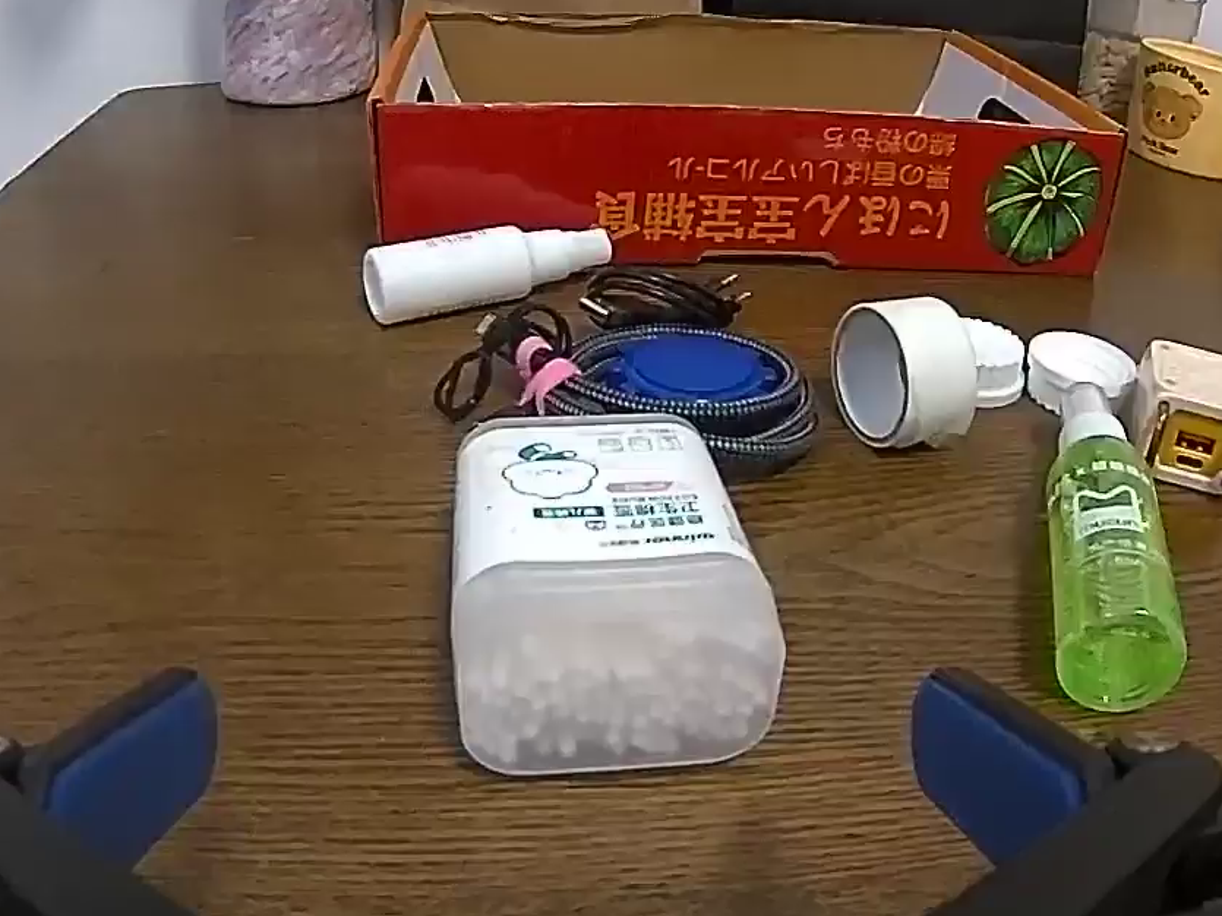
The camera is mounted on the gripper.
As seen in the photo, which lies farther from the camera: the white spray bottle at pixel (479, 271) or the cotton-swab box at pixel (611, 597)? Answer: white spray bottle
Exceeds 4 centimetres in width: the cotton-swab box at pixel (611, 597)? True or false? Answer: true
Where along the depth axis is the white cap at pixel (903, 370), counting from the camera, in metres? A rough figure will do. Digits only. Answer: 0.31
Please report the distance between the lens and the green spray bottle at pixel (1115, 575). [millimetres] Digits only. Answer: 234
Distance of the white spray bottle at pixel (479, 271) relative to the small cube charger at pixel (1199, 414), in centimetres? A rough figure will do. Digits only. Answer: 26
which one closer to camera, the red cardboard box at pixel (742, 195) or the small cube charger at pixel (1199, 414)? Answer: small cube charger
